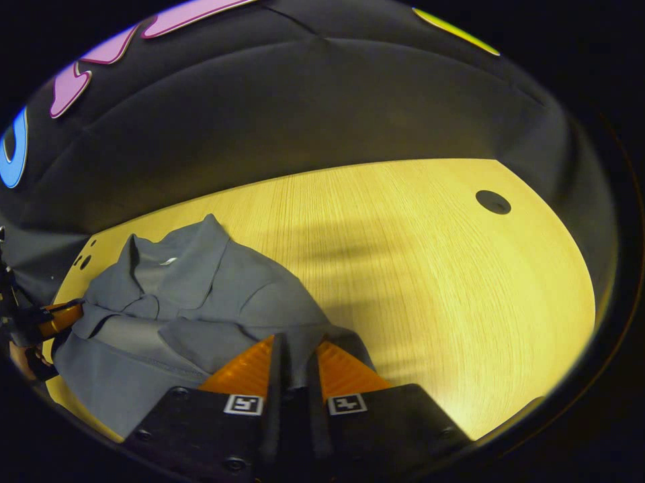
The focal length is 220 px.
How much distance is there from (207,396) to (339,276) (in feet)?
0.505

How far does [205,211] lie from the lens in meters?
0.314

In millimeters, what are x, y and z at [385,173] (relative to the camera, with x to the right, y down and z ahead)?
(100, -118, 308)

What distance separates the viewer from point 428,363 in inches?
4.80

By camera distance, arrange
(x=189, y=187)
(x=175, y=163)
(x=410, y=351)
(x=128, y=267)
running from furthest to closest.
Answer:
(x=189, y=187), (x=175, y=163), (x=128, y=267), (x=410, y=351)

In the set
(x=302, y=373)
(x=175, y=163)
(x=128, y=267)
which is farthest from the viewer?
(x=175, y=163)

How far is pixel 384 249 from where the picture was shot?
206mm

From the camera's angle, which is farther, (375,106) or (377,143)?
(377,143)

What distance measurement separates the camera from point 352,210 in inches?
9.95

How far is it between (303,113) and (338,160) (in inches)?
4.48

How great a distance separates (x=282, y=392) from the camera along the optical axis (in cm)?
7.4

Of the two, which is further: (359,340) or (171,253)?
(171,253)

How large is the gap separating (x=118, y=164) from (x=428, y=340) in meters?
0.484

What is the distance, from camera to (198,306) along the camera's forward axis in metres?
0.183

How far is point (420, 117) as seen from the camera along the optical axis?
25.7cm

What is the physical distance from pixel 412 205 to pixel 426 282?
0.382 ft

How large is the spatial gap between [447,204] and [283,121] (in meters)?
0.248

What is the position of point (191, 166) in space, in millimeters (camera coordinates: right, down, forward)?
(-207, -142, 284)

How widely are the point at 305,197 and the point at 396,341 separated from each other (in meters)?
0.227

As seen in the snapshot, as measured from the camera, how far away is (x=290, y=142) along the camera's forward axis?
0.944 feet

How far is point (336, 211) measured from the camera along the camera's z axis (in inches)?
10.11

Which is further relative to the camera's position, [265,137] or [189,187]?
[189,187]

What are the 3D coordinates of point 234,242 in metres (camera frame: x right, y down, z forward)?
(-0.105, 0.001, 0.242)
